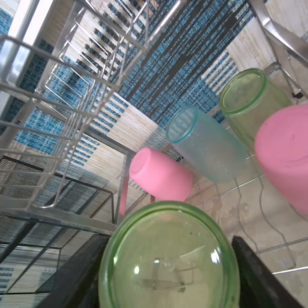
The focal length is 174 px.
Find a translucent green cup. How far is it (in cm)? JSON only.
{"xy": [169, 256], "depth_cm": 7.6}
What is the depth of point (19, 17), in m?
0.24
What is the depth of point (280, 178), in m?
0.14
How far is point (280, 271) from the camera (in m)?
0.23
